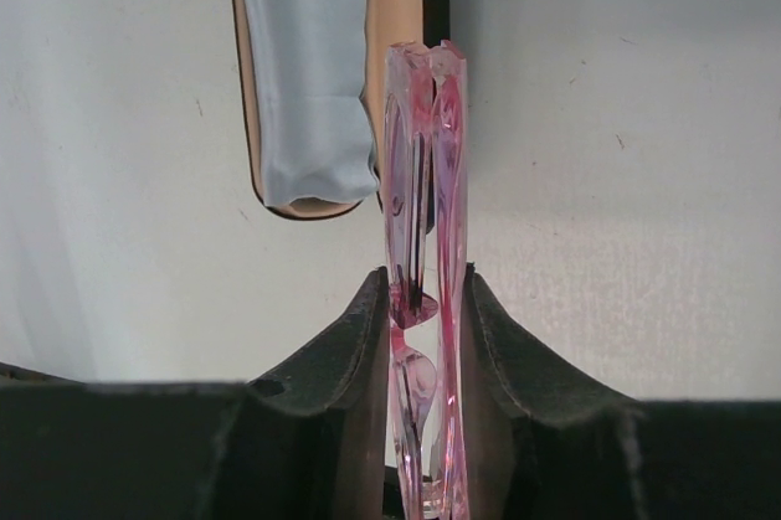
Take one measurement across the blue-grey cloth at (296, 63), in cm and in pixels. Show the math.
Real size ≈ 5.4 cm
Edge pixels: (253, 65), (364, 61)
Size in pixels = √((364 - 253)² + (65 - 61)²) = 111 px
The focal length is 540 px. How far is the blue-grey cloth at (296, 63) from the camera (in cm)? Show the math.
Distance from the camera = focal length × real size / size in pixels = 540 × 5.4 / 111 = 26.3 cm
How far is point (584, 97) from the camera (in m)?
0.231
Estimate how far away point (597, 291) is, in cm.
25.4
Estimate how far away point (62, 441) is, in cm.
3.1
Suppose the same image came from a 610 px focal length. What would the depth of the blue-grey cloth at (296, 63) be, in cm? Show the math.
Distance from the camera = focal length × real size / size in pixels = 610 × 5.4 / 111 = 29.7 cm
